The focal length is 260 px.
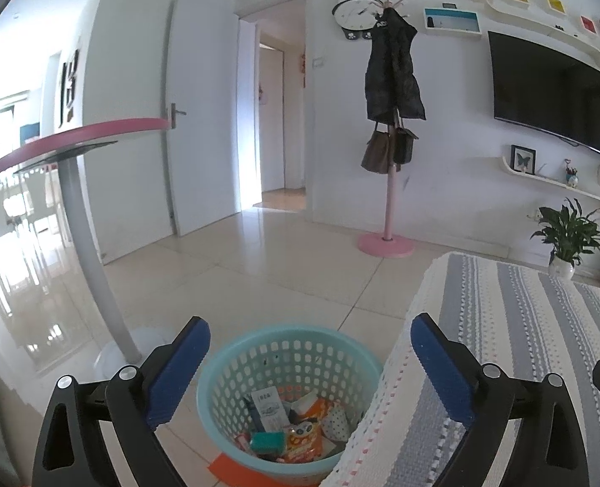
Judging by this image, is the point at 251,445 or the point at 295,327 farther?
the point at 295,327

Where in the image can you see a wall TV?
(556,91)

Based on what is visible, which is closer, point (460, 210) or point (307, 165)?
point (460, 210)

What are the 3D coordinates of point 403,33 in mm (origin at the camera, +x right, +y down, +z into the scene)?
(524, -1103, 941)

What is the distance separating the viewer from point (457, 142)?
51.98 inches

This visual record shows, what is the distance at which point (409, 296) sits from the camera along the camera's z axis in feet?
3.50

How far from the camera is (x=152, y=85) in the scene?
4.596ft

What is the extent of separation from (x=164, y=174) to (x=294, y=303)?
144.4 centimetres

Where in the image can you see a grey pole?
[84, 230]

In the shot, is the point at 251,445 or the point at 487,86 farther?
the point at 487,86

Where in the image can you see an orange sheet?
(244, 480)

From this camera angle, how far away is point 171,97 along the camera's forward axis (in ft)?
4.98

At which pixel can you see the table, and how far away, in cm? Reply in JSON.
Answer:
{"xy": [522, 348], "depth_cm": 25.1}

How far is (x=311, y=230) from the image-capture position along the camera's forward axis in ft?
6.25

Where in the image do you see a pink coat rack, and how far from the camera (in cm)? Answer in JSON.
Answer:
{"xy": [389, 205], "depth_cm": 148.6}

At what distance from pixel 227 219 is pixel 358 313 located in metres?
1.62

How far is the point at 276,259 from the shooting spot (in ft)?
4.87

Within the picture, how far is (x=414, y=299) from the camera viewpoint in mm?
441

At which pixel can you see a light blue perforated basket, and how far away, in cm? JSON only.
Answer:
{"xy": [227, 373], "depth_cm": 38.0}

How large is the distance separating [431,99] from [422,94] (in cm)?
6.9

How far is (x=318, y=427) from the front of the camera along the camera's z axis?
32.5cm

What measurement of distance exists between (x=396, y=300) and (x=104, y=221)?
185.0 centimetres

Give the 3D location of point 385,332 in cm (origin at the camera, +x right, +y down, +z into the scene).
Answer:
(30.9, 32.5, 87.1)
